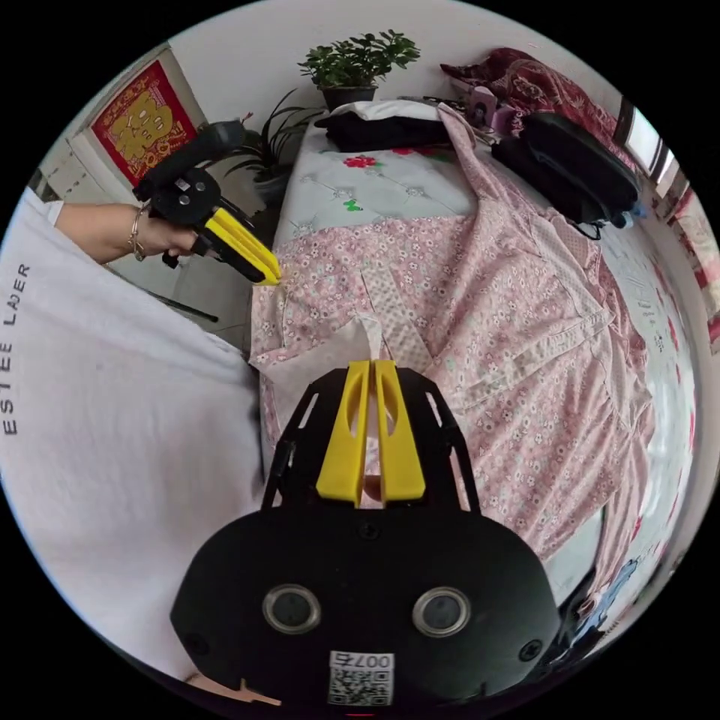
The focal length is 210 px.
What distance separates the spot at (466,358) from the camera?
About 20.4 cm

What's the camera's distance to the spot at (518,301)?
About 21.1 cm

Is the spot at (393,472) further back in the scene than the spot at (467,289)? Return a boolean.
False

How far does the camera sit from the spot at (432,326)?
About 21.8 cm

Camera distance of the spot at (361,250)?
About 25.2 cm

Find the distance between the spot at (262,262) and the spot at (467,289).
About 23.1 cm

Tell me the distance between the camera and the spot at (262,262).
About 19.2 cm

